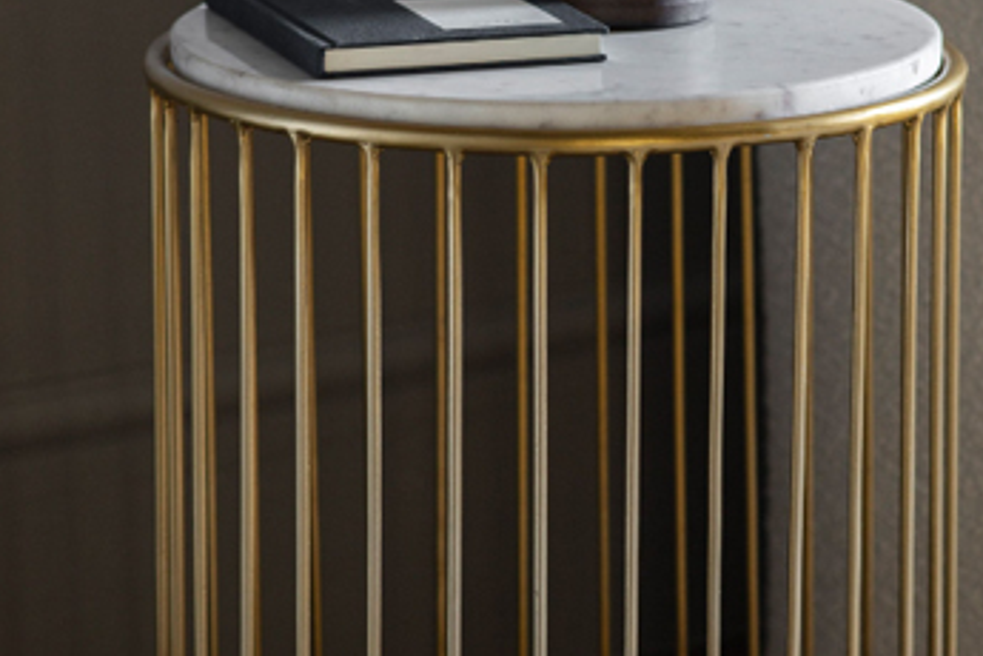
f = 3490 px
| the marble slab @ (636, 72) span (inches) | 14.2 |
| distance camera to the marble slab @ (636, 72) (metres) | 1.676 |
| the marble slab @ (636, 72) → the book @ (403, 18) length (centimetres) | 12.0 |
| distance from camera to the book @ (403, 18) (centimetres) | 170.3 |
